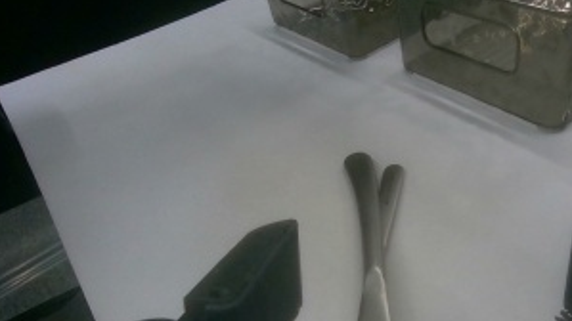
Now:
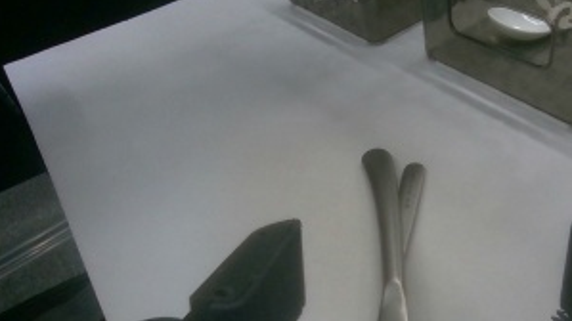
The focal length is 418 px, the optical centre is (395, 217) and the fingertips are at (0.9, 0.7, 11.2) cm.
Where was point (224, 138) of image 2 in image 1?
[212, 148]
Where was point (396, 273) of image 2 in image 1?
[376, 263]
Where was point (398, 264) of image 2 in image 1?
[379, 255]
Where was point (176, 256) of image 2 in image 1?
[166, 260]
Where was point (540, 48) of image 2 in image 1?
[507, 56]
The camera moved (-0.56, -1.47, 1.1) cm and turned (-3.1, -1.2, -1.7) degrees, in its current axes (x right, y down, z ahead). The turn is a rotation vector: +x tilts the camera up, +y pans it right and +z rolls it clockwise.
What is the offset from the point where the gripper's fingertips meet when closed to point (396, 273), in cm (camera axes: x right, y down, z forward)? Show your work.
Same point in image 1: (376, 263)
Lens distortion: small
With the camera's turn undone = (376, 263) rotated by (3.1, 1.2, 1.7) degrees = (384, 240)
Parallax in y = 240 − 273 = -33 px
Pixels from centre = 240 − 217 = 23 px
Depth = (focal length × move down − pixels from centre × move ahead) ÷ parallax = (418 × (-1.47) − 23 × 1.1) ÷ (-33) = (-614.46 − 25.3) ÷ (-33) = -639.76 ÷ (-33) = 19.4 cm
Right of the camera = (x − centre x) × depth ÷ focal length = (396 − 395) × 19.4 ÷ 418 = 0.0 cm
Down from the camera = (y − centre y) × depth ÷ focal length = (273 − 217) × 19.4 ÷ 418 = 2.6 cm
From the fingertips = (right, down, depth) − fingertips = (0.0, 2.6, 19.4) − (0.9, 0.7, 11.2) = (-0.9, 1.9, 8.2) cm
Would closing now pinch that exact spot? no
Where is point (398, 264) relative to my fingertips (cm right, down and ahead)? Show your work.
Same point in image 1: (379, 255)
Lens distortion: small
With the camera's turn undone = (379, 255) rotated by (3.1, 1.2, 1.7) degrees = (387, 232)
Parallax in y = 232 − 264 = -32 px
Pixels from centre = 232 − 217 = 15 px
Depth = (focal length × move down − pixels from centre × move ahead) ÷ parallax = (418 × (-1.47) − 15 × 1.1) ÷ (-32) = (-614.46 − 16.5) ÷ (-32) = -630.96 ÷ (-32) = 19.7 cm
Right of the camera = (x − centre x) × depth ÷ focal length = (398 − 395) × 19.7 ÷ 418 = 0.1 cm
Down from the camera = (y − centre y) × depth ÷ focal length = (264 − 217) × 19.7 ÷ 418 = 2.2 cm
From the fingertips = (right, down, depth) − fingertips = (0.1, 2.2, 19.7) − (0.9, 0.7, 11.2) = (-0.8, 1.5, 8.5) cm
Would closing now pinch that exact spot? no
